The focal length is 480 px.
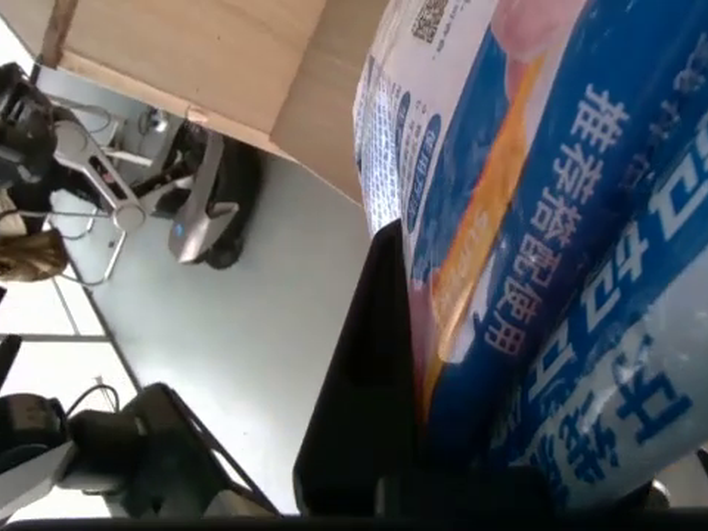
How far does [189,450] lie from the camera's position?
538 mm

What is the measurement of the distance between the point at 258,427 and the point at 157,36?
4.671 ft

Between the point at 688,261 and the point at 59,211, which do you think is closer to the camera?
the point at 688,261

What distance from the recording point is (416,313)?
0.09 metres

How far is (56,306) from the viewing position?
260.2cm

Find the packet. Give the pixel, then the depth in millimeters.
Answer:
[618, 266], 50 millimeters

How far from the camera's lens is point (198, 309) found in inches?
82.06

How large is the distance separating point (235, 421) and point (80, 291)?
4.922 ft

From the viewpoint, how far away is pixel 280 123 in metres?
0.64

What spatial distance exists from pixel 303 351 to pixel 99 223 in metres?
1.77

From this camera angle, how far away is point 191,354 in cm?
205.5

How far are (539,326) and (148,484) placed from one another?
1.921 ft

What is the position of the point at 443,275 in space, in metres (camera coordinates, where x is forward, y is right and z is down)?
(0.075, 0.014, 0.002)

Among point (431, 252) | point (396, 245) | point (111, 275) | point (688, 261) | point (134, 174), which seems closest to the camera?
point (688, 261)

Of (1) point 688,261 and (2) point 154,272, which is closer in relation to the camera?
(1) point 688,261

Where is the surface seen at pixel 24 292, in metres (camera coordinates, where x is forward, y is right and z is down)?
(2.593, -1.670, 0.139)

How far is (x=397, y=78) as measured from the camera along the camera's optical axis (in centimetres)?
10.6

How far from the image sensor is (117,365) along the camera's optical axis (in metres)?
2.46
